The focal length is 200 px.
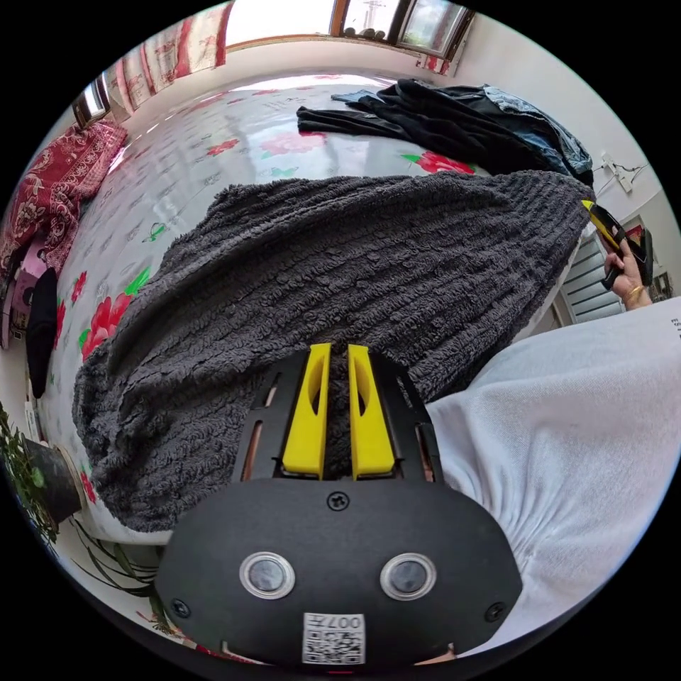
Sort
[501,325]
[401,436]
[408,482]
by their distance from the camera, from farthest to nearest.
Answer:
1. [501,325]
2. [401,436]
3. [408,482]

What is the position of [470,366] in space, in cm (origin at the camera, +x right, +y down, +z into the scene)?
(12.4, 2.0, 17.4)

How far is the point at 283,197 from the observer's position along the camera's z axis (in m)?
0.179

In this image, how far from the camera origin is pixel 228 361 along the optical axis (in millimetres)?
151

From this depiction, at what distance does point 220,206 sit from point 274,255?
4.01 inches

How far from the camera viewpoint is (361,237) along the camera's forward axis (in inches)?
7.39

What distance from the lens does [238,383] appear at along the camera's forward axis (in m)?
0.153

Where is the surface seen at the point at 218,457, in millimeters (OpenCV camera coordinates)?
(-105, 94, 132)

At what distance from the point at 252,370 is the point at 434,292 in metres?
0.183

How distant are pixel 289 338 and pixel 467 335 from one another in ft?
0.549

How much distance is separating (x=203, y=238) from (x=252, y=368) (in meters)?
0.158

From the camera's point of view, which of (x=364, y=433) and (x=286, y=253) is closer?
(x=364, y=433)

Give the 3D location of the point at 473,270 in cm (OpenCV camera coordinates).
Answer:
(14.9, -8.7, 19.2)

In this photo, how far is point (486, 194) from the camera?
0.215 m

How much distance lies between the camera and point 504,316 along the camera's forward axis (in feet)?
0.597

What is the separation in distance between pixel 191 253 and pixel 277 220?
0.102m

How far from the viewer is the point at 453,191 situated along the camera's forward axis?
0.675 ft

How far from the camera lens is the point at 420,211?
20.3 cm

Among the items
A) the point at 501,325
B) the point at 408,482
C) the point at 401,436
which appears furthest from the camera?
the point at 501,325

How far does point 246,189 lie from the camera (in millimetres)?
166

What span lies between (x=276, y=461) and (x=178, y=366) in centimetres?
14.9

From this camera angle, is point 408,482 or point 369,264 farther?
point 369,264

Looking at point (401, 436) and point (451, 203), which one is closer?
point (401, 436)
